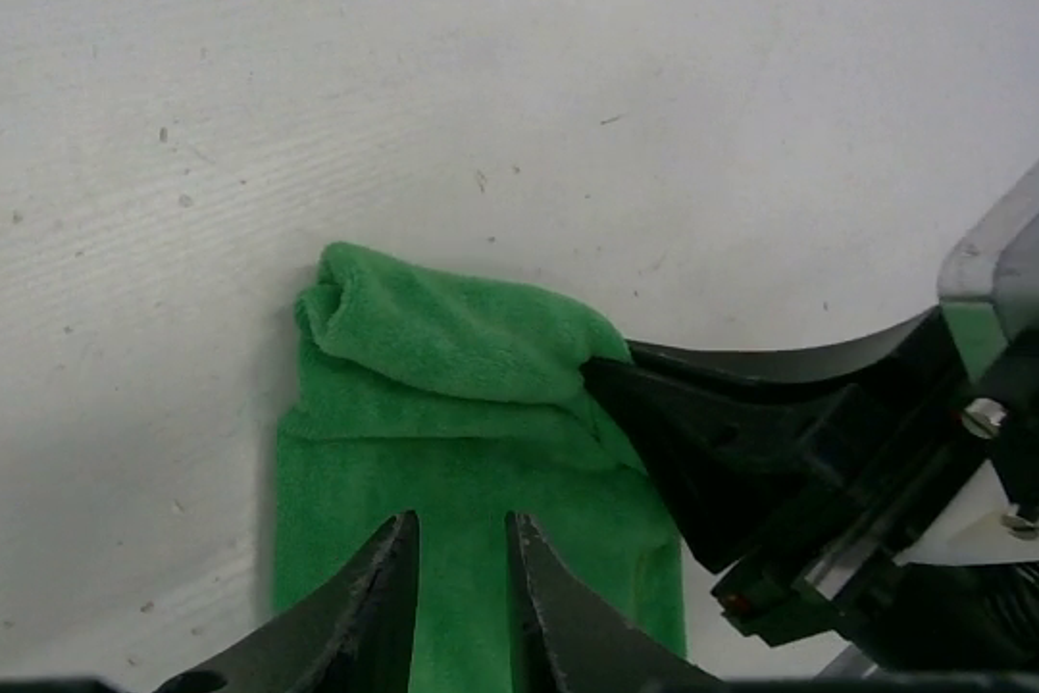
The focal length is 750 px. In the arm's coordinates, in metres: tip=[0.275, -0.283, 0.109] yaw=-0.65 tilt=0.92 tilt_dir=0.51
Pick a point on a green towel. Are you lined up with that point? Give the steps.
Green towel: pixel (443, 409)
Spot straight below the gripper: (333, 468)
Offset right in the picture ≈ 0.033 m
Offset up in the picture ≈ 0.018 m
Picture right, in the arm's axes = (cos(yaw), sin(yaw)) = (cos(-0.65), sin(-0.65)) = (0.796, -0.605)
Picture up, in the arm's axes = (-sin(yaw), cos(yaw)) = (0.605, 0.796)
Move = offset right × picture right + offset up × picture up = 0.033 × (0.796, -0.605) + 0.018 × (0.605, 0.796) = (0.037, -0.006) m
New position = tip + move = (0.275, -0.283) + (0.037, -0.006) = (0.312, -0.289) m
Distance to move = √(0.037² + (-0.006)²) = 0.037 m
Lined up (within 0.02 m)? 0.037 ≥ 0.02, so no
